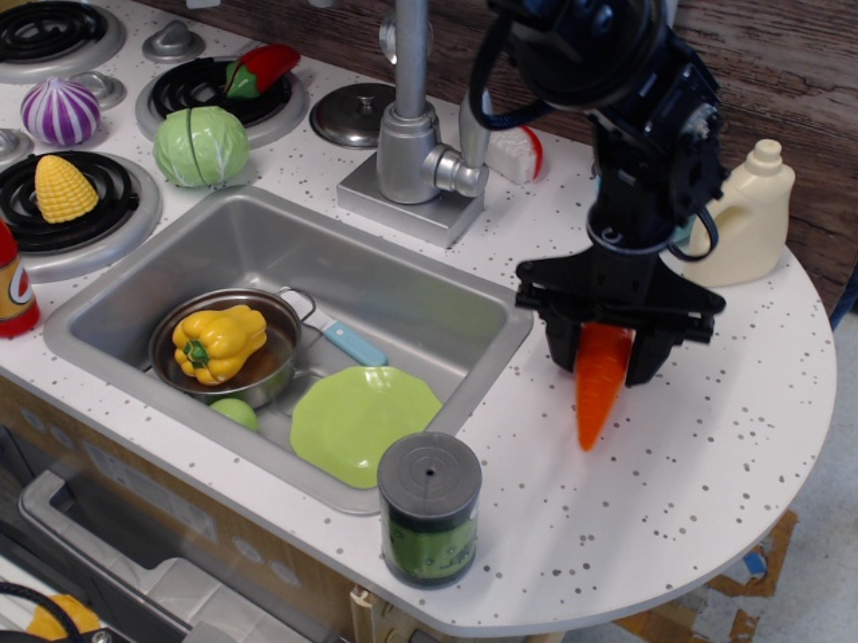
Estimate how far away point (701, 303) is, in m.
0.402
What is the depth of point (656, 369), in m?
0.436
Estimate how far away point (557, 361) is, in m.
0.456
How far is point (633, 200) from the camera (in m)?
0.354
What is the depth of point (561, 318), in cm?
42.4
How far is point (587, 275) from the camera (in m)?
0.416
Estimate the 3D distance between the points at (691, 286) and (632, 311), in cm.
3.2
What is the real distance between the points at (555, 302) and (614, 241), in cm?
6.4
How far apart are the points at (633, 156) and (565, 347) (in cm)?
12.5
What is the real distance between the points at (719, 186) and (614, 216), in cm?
4.8
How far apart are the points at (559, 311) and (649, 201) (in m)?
0.092
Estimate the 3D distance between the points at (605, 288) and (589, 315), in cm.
3.1
